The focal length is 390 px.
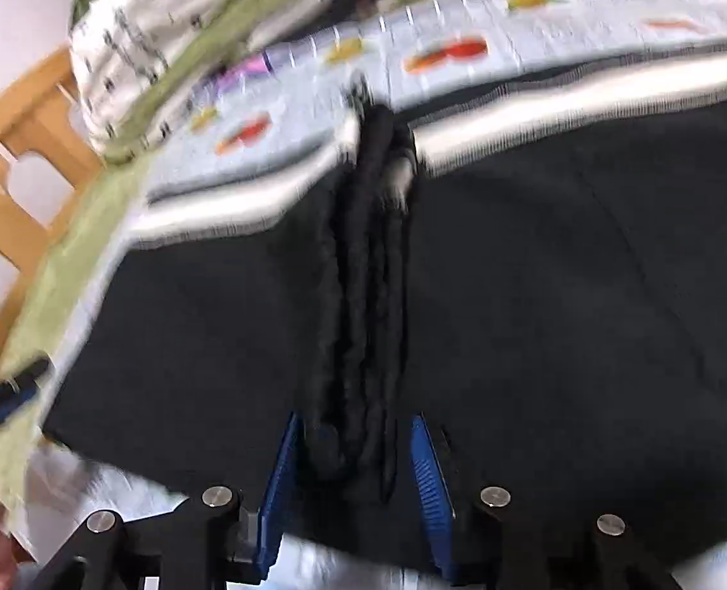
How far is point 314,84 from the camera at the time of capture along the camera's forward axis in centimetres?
42.0

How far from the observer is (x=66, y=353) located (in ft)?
1.136

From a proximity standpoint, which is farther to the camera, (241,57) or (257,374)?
(241,57)

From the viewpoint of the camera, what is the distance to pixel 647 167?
5.94 inches

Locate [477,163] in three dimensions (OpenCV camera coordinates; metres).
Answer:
(0.062, -0.073, 0.202)

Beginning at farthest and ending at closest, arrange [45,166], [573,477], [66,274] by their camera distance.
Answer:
[45,166] → [66,274] → [573,477]

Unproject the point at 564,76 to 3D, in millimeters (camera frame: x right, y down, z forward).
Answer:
(131, -145, 204)

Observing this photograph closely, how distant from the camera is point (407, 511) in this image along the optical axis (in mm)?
124

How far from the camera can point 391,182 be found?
0.687ft

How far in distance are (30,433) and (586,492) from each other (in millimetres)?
488

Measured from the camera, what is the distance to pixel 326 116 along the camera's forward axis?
0.355 meters

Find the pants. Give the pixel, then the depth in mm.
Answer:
[603,271], 143 mm

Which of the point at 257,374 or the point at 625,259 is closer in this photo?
the point at 625,259

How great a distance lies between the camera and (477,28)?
1.115 feet

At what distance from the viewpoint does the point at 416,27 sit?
0.406 meters

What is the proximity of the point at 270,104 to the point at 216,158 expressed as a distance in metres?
0.101

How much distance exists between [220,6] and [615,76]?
621mm
